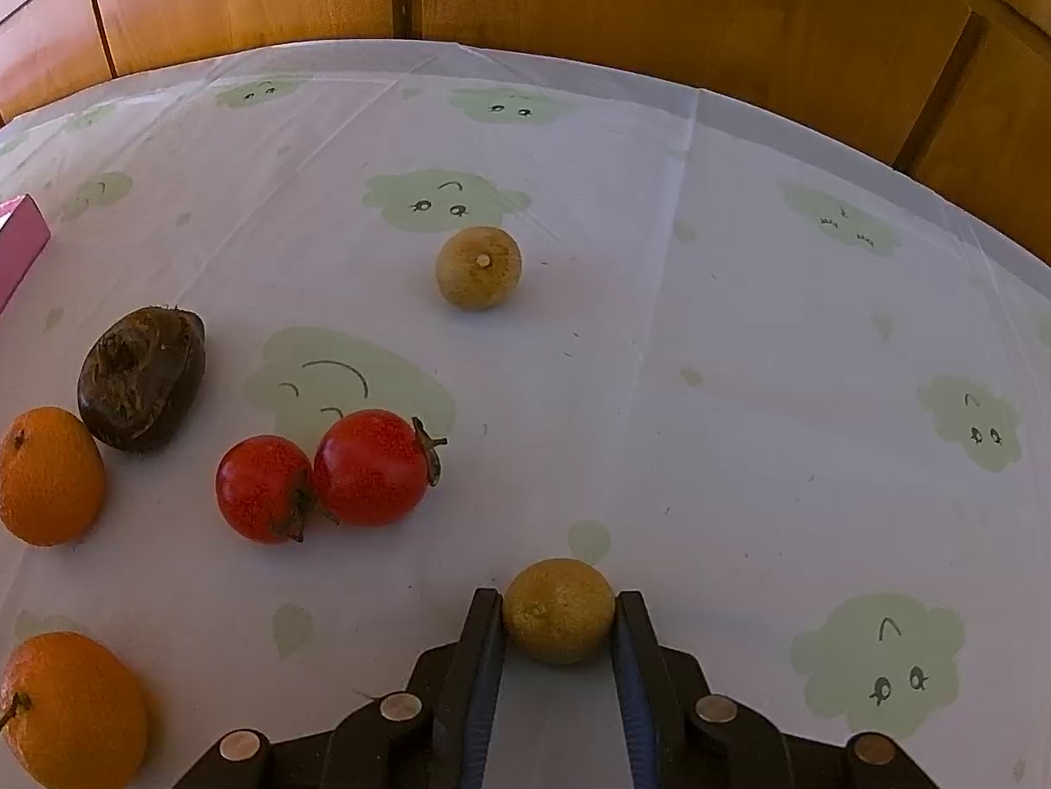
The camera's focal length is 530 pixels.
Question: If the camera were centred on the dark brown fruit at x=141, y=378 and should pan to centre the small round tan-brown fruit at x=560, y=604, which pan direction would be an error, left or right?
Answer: left

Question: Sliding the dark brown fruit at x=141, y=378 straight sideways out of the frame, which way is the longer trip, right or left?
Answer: right

